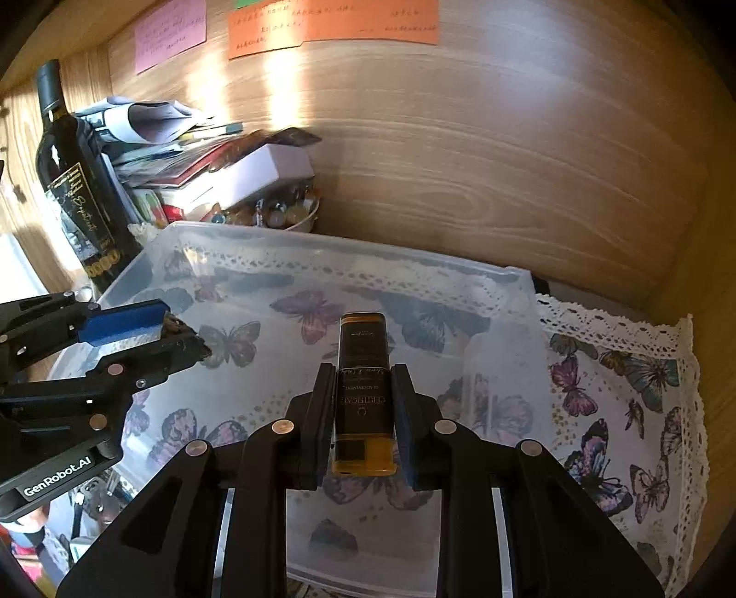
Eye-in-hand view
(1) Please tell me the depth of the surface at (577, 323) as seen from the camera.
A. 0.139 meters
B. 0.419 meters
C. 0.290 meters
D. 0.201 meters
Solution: D
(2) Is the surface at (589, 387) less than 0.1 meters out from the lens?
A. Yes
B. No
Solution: B
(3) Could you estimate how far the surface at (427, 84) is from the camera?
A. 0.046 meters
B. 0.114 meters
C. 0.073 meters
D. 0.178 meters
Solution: D
